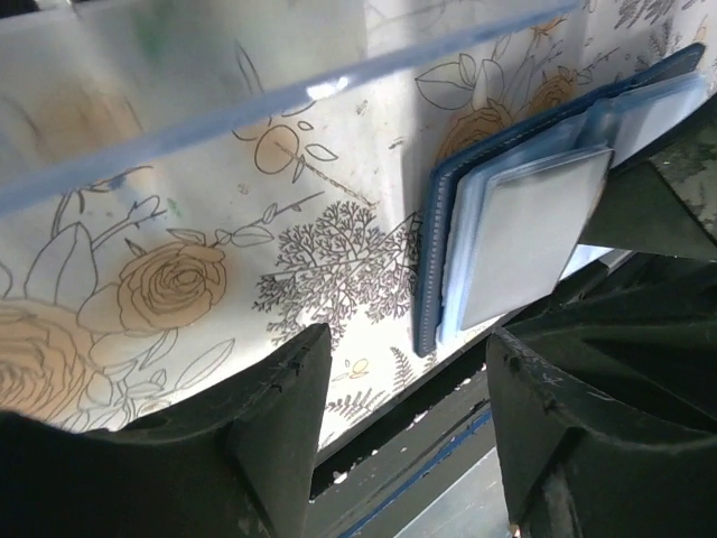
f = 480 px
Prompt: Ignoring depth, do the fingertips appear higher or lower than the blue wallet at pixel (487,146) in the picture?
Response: lower

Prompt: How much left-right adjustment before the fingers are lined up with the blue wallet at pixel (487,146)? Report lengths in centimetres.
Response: 3 to the right

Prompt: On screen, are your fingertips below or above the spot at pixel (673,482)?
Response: above

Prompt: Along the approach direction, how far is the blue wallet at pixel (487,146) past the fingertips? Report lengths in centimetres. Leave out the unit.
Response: 5

